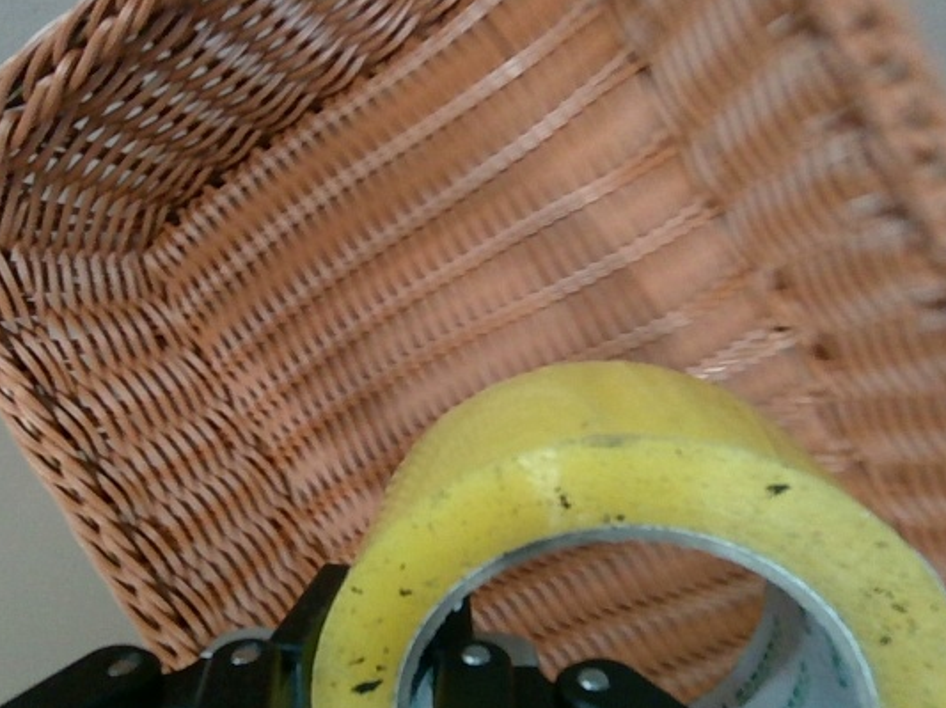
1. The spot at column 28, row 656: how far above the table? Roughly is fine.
0.00 m
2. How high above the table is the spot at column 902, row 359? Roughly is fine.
0.04 m
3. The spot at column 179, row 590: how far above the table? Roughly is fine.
0.05 m
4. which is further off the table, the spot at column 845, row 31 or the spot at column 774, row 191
the spot at column 845, row 31
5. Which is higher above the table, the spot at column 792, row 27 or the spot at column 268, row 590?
the spot at column 792, row 27
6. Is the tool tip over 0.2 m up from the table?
no
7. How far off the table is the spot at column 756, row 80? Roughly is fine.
0.04 m
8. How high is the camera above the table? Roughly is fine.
0.23 m
